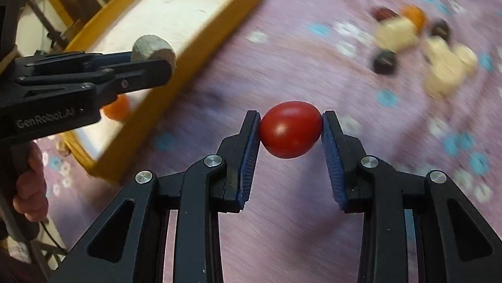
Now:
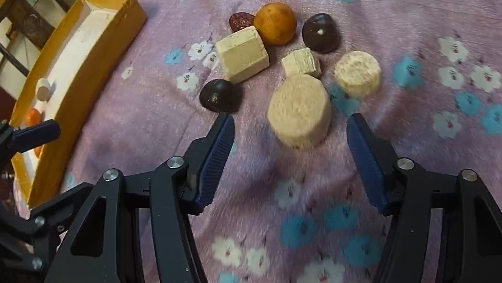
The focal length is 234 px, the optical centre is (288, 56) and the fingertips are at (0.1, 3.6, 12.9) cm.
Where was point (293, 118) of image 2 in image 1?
[450, 74]
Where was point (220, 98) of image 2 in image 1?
[393, 62]
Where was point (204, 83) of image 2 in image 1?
[364, 52]
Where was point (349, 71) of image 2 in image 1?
[462, 56]
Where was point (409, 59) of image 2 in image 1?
[486, 55]
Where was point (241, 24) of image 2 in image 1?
[387, 15]
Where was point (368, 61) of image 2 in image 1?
[470, 52]
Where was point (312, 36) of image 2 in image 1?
[439, 32]
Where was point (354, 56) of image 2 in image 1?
[462, 47]
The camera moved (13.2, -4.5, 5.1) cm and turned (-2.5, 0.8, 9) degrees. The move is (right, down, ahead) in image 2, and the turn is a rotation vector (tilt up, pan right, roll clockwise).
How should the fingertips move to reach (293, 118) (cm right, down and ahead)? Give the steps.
Same point in image 1: (450, 74)
Lens distortion: too large to triangulate
Depth by eye ≈ 11.4 cm
Right of the camera = (x - centre x) * depth / focal length = (293 - 288) * 11.4 / 234 = 0.2 cm
Down from the camera = (y - centre y) * depth / focal length = (118 - 56) * 11.4 / 234 = 3.0 cm
From the fingertips = (right, down, depth) - fingertips = (0.2, 3.0, 11.4) - (0.1, 3.6, 12.9) = (0.1, -0.6, -1.5) cm
Between the fingers? yes
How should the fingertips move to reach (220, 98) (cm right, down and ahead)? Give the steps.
Same point in image 1: (393, 62)
Lens distortion: too large to triangulate
Depth by eye ≈ 14.2 cm
Right of the camera ≈ -4.3 cm
Down from the camera ≈ 2.7 cm
From the fingertips = (right, down, depth) - fingertips = (-4.3, 2.7, 14.2) - (0.1, 3.6, 12.9) = (-4.4, -0.9, 1.3) cm
Between the fingers? maybe
